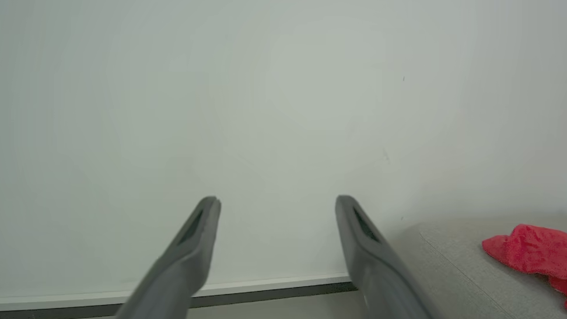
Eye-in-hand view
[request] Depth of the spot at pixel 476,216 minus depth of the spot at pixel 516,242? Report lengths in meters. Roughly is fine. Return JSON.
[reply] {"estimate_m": 0.42}
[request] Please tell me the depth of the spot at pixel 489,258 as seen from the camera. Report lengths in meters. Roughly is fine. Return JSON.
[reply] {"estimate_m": 0.50}
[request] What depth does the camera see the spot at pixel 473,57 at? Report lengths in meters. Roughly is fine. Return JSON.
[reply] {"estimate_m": 0.64}
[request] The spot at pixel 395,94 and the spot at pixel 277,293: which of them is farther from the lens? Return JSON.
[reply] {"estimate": "spot at pixel 277,293"}
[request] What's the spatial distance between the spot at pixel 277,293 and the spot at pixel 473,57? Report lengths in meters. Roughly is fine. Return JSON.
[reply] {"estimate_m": 0.73}
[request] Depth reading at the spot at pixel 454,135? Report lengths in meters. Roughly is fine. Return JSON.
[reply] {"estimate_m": 0.72}
